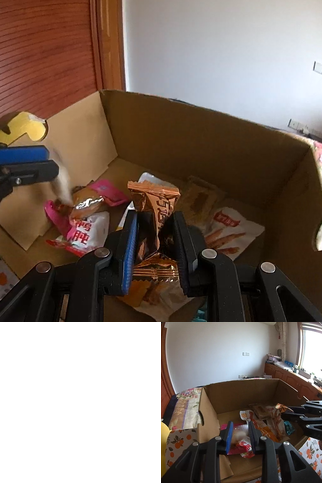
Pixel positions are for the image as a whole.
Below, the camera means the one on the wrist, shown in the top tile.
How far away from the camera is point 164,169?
0.304 metres

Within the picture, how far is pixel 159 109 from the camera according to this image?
249mm

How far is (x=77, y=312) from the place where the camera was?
0.043 m

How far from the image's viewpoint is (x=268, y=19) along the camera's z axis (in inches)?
43.03

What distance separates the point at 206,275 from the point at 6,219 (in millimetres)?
219

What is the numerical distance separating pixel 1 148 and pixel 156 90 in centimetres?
204.4

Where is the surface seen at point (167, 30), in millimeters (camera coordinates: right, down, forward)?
(74, -1242, 1558)

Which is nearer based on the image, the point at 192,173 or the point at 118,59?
the point at 192,173

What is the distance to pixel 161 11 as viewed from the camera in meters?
1.444

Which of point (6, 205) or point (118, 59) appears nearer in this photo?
point (6, 205)

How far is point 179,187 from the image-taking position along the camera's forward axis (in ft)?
0.949

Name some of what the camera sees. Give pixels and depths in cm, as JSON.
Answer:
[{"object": "wooden door", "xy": [26, 35], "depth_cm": 52.3}, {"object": "box", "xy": [223, 146], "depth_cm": 23.5}, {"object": "copper-orange wrapped candy", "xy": [155, 206], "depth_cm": 11.4}]

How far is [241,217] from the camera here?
22.6 cm

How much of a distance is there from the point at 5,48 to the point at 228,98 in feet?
5.771

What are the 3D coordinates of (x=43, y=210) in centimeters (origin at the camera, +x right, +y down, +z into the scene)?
(-15.4, 6.4, 21.5)

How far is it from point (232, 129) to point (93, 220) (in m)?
0.203

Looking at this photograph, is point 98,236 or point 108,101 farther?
point 108,101

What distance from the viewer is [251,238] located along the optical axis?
19.1cm
